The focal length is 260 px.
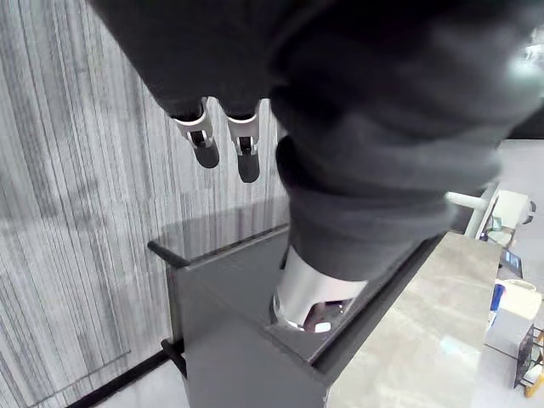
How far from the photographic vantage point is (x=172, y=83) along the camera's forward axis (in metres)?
0.080

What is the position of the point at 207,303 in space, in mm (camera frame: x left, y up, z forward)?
(141, -180, 517)

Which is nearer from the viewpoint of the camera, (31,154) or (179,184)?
(31,154)

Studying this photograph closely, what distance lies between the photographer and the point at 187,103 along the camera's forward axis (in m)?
0.098

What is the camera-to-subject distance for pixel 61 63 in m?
0.501

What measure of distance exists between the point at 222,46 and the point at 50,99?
647 millimetres

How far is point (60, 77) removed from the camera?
1.661 ft

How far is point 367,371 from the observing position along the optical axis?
15.35 inches

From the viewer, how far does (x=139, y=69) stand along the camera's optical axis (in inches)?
2.96

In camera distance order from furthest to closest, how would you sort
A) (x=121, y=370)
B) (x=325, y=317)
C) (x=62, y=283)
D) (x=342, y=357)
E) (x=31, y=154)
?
(x=121, y=370) → (x=62, y=283) → (x=31, y=154) → (x=342, y=357) → (x=325, y=317)

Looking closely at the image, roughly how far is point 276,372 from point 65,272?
560mm

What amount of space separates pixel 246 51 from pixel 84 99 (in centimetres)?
66.0

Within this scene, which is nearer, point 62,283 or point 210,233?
point 62,283

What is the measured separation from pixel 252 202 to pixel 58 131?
60.2cm

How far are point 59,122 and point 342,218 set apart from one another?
2.233 ft

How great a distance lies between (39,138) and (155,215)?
30.1cm

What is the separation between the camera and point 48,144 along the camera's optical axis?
52.4 centimetres

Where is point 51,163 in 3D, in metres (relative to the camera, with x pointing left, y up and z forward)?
(0.471, 0.103, 0.536)

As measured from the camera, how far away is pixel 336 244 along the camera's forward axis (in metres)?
0.068

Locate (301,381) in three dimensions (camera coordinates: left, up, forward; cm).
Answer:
(-3.4, -24.4, 37.5)

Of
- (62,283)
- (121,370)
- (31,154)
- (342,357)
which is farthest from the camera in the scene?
(121,370)

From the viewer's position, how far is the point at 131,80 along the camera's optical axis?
59.6cm

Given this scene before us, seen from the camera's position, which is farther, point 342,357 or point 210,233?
point 210,233
